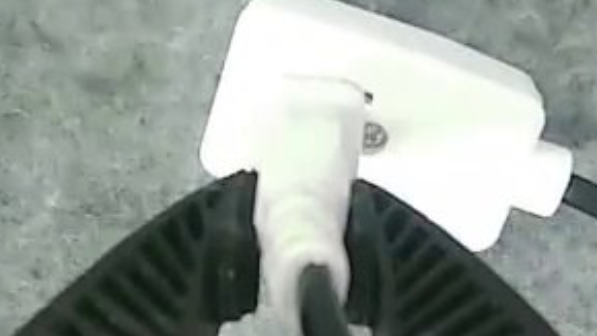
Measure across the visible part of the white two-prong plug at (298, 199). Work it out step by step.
Real span ≈ 1.2 cm
Edge pixels: (259, 195), (347, 205)
Span in pixels = √((347 - 259)² + (205 - 195)²) = 89 px
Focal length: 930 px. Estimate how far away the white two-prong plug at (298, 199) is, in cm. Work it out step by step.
Depth = focal length × real span / span in pixels = 930 × 1.2 / 89 = 12.5 cm
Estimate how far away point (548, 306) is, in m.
0.172
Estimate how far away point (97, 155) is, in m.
0.167
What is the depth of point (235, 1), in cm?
15.7
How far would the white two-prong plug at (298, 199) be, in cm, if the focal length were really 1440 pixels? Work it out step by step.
Depth = focal length × real span / span in pixels = 1440 × 1.2 / 89 = 19.4 cm
